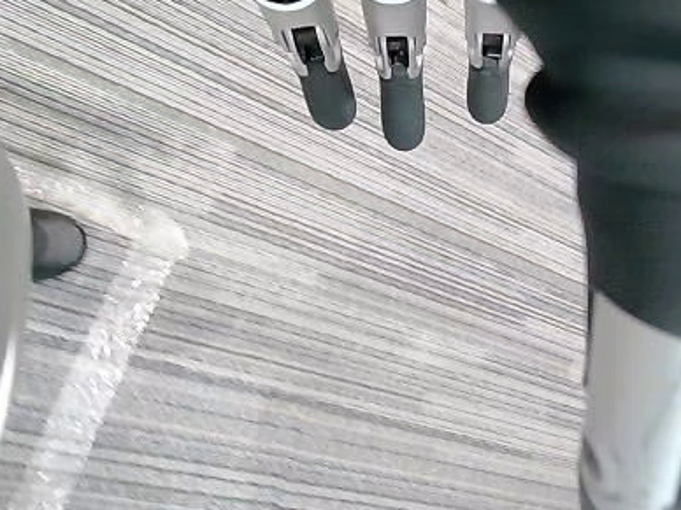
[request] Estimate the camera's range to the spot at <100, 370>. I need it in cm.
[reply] It's roughly 52.1 cm from the lens.
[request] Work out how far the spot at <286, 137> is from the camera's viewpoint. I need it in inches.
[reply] Approximately 22.5 in.
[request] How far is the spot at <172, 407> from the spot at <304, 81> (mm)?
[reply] Just about 454 mm.
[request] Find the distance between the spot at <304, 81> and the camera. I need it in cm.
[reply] Looks like 15.0 cm.
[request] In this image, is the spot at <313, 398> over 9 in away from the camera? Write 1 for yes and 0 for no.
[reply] 1
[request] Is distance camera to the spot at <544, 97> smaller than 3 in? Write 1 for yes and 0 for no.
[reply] 1
